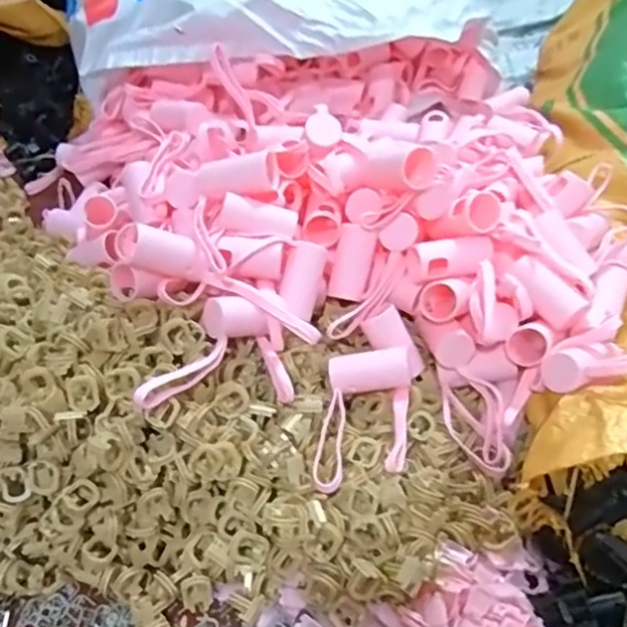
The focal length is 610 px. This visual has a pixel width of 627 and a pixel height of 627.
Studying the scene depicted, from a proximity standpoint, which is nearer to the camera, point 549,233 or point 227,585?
point 227,585

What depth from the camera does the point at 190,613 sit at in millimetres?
398

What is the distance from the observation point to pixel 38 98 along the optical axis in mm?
781

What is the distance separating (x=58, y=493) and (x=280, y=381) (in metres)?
0.188

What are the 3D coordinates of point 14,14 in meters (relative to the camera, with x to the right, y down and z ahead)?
(-0.388, -0.379, 0.808)

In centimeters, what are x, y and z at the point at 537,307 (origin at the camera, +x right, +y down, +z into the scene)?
(17.0, 0.0, 51.4)

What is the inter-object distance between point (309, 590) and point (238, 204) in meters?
0.299

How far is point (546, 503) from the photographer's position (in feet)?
1.437

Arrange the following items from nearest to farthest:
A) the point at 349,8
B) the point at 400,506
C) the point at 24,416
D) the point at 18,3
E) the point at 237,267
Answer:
the point at 24,416, the point at 400,506, the point at 237,267, the point at 349,8, the point at 18,3

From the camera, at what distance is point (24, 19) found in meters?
0.813

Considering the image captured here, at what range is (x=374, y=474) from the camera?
452 millimetres

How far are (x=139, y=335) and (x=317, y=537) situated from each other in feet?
0.658

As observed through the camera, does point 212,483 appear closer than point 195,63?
Yes

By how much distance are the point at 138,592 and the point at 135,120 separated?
0.492 metres

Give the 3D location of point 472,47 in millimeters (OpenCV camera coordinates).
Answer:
(171, -292, 778)

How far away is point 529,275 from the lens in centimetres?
51.7

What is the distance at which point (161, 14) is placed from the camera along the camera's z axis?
0.683 m

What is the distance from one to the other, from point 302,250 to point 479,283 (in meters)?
0.141

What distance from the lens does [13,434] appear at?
1.319 feet

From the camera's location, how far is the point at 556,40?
863mm

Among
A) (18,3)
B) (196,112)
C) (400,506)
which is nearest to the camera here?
(400,506)

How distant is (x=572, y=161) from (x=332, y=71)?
1.048 ft
